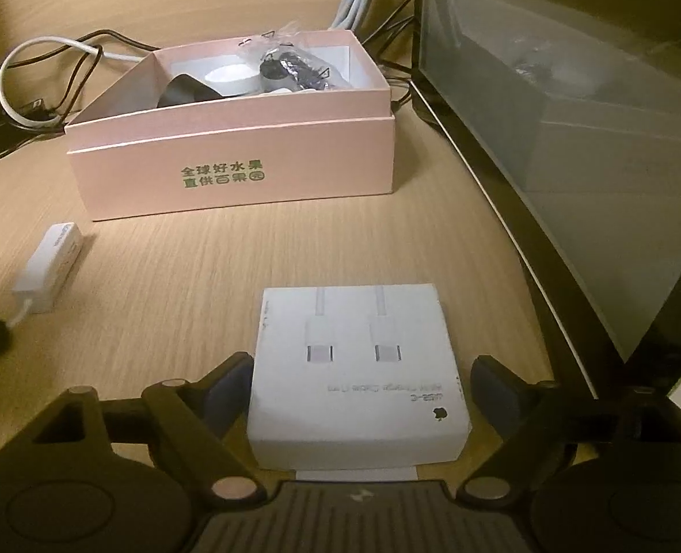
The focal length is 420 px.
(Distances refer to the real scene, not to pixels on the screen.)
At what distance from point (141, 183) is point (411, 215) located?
0.165 metres

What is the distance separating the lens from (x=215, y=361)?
6.80 inches

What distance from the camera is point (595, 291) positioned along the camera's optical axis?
12.9 cm

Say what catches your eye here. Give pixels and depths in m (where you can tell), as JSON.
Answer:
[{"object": "dark monitor", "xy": [615, 103], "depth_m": 0.109}, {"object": "open pink box", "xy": [235, 160], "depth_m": 0.236}, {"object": "white USB-C cable box", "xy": [359, 379]}]

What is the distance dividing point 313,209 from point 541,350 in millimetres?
151

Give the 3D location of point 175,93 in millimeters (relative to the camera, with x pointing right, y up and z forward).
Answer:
(-137, 149, 311)

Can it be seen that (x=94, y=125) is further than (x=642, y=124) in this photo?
Yes

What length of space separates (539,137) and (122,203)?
0.787 ft

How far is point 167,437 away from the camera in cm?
7.1

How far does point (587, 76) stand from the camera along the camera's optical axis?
122mm

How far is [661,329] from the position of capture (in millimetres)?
93

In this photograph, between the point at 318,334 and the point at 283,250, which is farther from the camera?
the point at 283,250

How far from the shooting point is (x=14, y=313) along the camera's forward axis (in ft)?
0.623

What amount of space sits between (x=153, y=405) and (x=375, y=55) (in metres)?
0.429

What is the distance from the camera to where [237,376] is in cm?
12.0

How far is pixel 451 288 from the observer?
0.665 ft

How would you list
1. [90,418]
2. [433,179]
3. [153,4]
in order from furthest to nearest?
[153,4] > [433,179] > [90,418]

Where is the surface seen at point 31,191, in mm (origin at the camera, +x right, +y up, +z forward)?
(-266, 70, 293)
